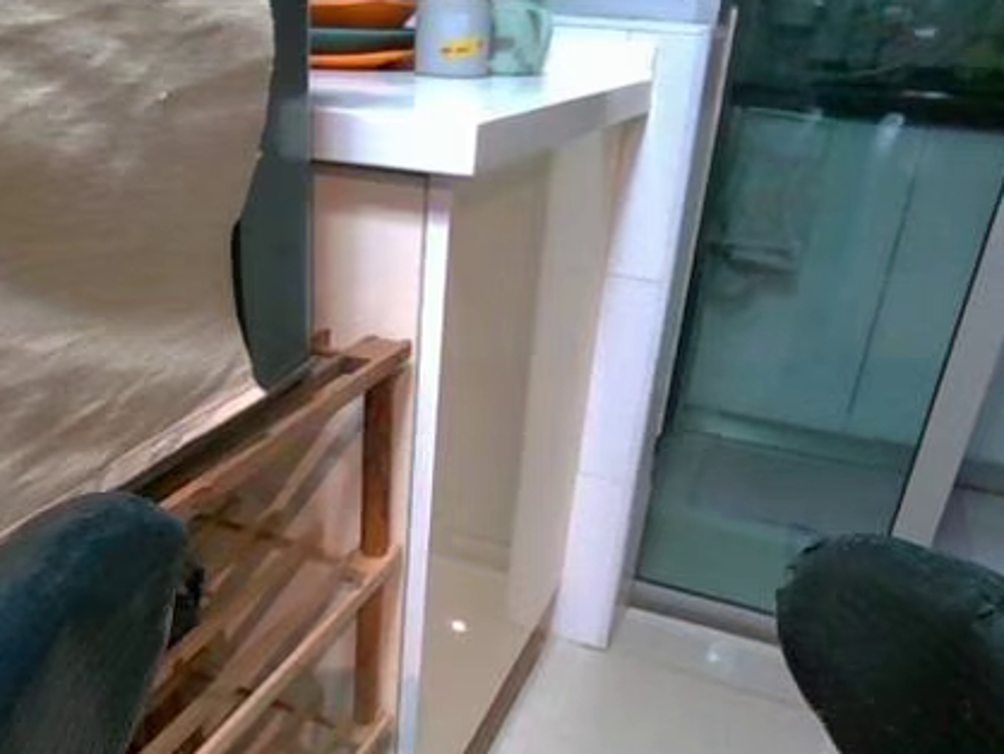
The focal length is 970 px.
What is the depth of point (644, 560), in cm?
140.5
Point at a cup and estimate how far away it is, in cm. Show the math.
Position in the image: (452, 42)
Edges: (416, 34), (491, 34)
Apparent span = 491 - 416 = 75 px
Real span ~ 7.4 cm
Distance from the camera = focal length * real span / apparent span = 970 * 7.4 / 75 = 95.7 cm
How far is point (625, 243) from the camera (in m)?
1.113
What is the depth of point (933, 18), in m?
1.042
